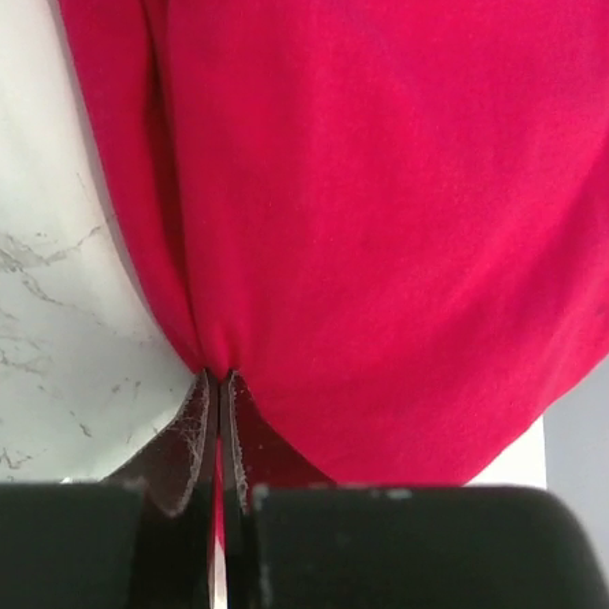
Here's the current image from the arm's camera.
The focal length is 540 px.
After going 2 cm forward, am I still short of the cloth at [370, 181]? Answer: Yes
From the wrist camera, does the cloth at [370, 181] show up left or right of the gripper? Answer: Right
